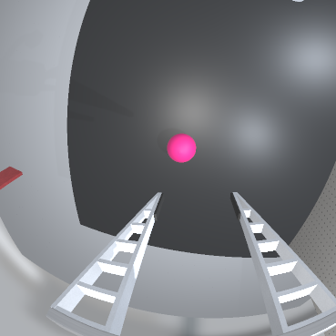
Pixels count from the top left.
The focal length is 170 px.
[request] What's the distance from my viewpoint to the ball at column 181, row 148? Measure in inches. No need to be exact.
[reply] 12
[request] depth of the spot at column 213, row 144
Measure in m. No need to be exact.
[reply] 0.34
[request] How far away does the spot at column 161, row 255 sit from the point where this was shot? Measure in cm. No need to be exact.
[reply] 191
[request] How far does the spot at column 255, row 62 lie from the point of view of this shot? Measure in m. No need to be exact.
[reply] 0.25
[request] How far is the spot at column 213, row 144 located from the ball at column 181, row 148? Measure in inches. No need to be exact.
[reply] 3
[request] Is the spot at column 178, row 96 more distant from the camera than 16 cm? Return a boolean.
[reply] true
